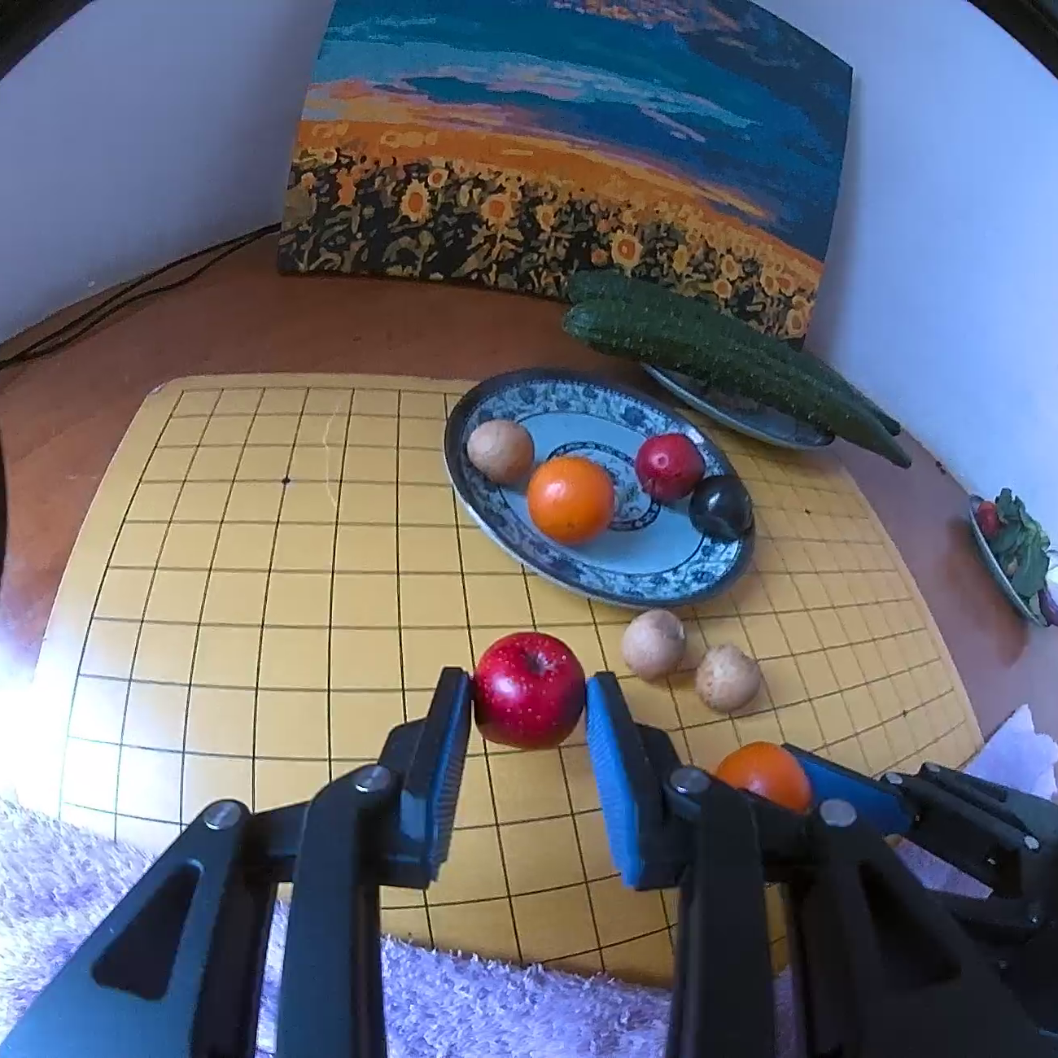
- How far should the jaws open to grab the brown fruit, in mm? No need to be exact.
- The breadth of the brown fruit is about 27mm.
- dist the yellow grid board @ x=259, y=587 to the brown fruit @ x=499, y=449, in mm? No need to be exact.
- The distance separating the yellow grid board and the brown fruit is roughly 104mm.
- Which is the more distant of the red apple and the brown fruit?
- Of the red apple and the brown fruit, the more distant from the viewpoint is the brown fruit.
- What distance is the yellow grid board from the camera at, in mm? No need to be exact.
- In camera coordinates, the yellow grid board has a depth of 157mm.
